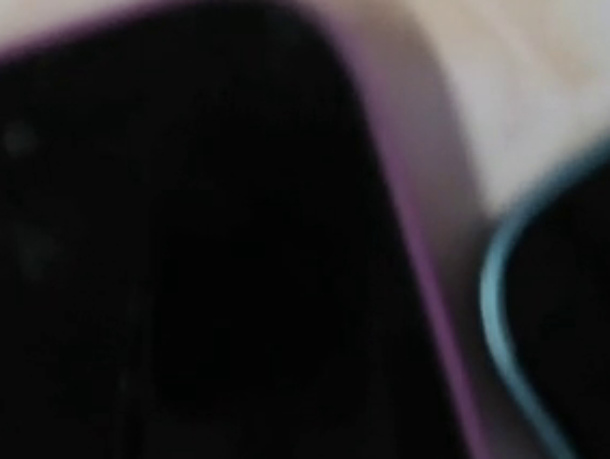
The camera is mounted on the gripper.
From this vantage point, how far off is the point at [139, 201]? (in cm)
8.9
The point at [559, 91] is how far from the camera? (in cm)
9.6
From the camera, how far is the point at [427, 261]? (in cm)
9.3
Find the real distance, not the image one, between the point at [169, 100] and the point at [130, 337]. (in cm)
2.0
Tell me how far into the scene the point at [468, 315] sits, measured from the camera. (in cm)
9.4
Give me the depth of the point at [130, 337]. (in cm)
8.9
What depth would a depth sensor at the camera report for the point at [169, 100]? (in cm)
8.9
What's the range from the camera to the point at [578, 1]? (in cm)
9.6
